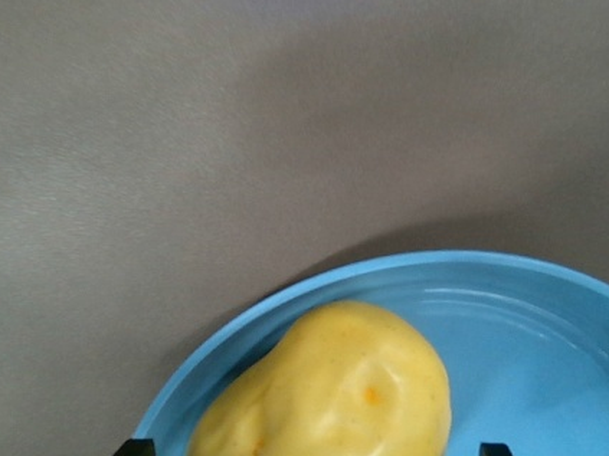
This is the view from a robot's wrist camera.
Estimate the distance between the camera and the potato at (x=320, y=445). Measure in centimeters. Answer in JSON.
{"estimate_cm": 14}

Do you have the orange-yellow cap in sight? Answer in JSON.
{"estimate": false}

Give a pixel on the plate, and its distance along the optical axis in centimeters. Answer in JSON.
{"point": [586, 380], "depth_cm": 17}

